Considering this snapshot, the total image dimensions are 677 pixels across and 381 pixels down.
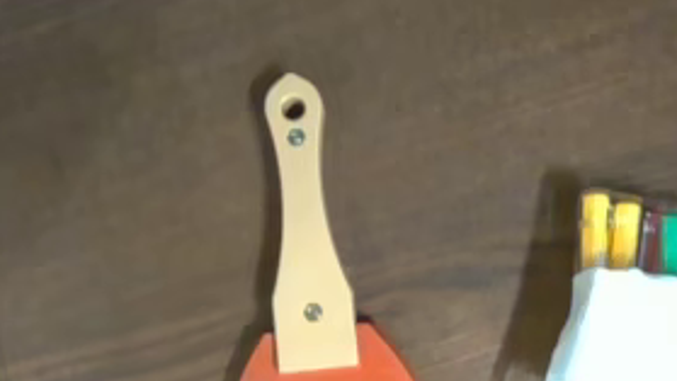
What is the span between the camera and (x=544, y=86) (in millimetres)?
359

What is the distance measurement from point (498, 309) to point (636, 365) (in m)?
0.065

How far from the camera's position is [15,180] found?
0.375 m

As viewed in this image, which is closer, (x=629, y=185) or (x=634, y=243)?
(x=634, y=243)

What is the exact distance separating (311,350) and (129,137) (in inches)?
5.20

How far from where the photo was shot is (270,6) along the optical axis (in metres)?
0.379

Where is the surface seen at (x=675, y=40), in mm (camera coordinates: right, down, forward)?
(156, -69, 358)

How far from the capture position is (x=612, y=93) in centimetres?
35.6

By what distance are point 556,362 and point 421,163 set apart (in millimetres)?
107

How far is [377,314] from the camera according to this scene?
34.8 cm

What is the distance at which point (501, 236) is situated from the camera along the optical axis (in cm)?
34.9

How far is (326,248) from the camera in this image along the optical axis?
0.339 metres

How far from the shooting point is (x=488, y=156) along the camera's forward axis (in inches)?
14.01

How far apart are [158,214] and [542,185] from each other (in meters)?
0.175

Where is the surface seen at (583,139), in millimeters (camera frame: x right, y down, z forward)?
(112, -23, 353)

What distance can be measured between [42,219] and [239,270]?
95mm

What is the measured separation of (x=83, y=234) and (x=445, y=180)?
0.547 ft

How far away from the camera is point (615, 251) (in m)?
0.323

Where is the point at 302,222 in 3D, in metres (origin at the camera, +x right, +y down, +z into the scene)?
(-0.015, 0.014, 0.342)
